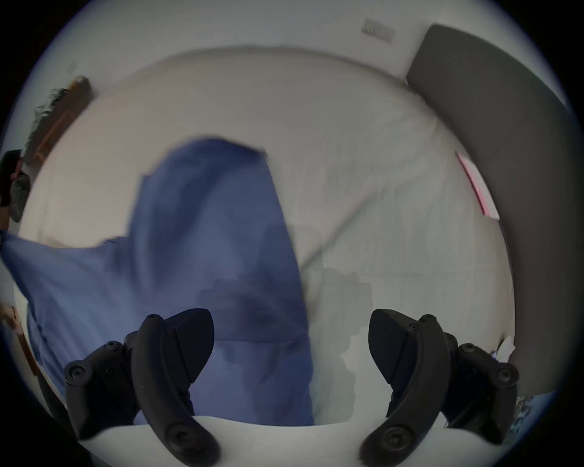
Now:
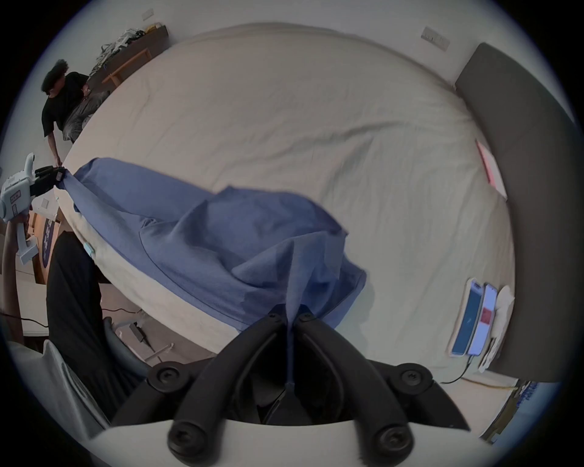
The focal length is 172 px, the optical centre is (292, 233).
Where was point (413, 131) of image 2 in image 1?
[392, 194]
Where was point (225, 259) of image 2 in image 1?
moved
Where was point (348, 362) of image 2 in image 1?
on the gripper
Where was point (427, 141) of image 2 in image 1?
[417, 204]
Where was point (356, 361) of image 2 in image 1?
on the gripper
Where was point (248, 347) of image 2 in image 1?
on the gripper
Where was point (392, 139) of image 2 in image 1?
[357, 249]
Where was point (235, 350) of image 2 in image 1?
on the gripper
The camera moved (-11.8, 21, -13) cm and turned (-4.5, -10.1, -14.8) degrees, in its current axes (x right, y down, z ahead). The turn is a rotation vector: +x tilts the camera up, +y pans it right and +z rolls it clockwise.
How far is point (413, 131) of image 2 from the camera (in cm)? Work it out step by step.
In image 1: (392, 194)
Lens distortion: too large to triangulate
Depth ≈ 28.5 cm
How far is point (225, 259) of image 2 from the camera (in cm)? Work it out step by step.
In image 1: it moved, so can't triangulate
Depth ≈ 19.1 cm
